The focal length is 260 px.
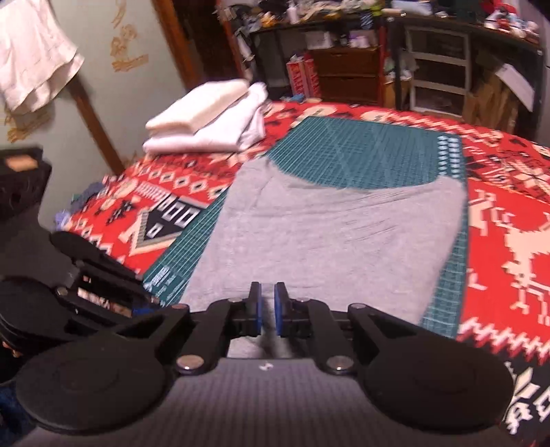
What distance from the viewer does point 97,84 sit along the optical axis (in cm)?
105.0

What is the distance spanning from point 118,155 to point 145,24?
0.90 m

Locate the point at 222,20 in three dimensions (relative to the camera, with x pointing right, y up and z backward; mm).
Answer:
(-324, 1575, -1471)

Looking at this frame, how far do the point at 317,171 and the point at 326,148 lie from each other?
6.3 centimetres

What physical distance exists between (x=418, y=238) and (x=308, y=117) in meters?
0.36

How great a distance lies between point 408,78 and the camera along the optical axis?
3.974 feet

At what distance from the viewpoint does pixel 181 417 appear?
0.120ft

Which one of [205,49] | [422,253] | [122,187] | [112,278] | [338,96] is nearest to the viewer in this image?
[112,278]

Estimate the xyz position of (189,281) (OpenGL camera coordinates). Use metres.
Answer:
(-0.075, -0.055, -0.241)

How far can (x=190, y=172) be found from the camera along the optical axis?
16.31 inches

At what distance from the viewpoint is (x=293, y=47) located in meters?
1.88

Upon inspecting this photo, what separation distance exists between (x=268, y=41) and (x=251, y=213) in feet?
7.85

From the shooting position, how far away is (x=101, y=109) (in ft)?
3.71

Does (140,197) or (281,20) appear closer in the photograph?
(140,197)

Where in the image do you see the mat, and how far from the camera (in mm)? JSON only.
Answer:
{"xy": [378, 151], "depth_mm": 331}

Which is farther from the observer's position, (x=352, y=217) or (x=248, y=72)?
(x=248, y=72)

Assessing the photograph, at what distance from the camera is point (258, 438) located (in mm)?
33

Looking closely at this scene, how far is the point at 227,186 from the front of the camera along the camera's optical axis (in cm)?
35.3
